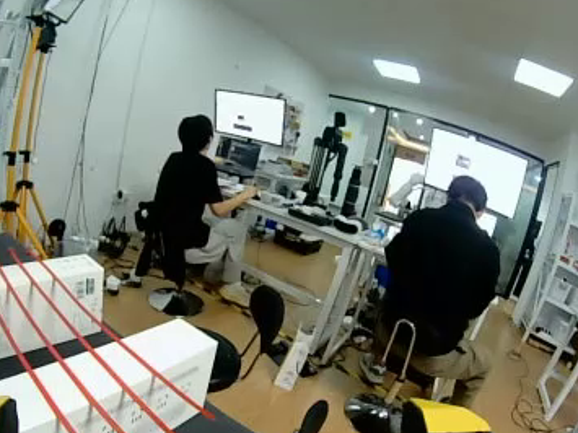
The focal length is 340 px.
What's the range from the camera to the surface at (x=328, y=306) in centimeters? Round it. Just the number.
187
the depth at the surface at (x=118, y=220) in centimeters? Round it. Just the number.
289
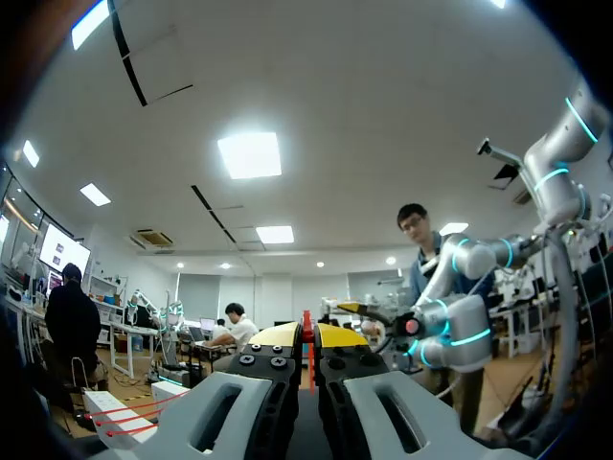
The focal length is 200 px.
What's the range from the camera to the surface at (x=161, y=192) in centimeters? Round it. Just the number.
218
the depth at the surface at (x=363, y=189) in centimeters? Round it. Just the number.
251
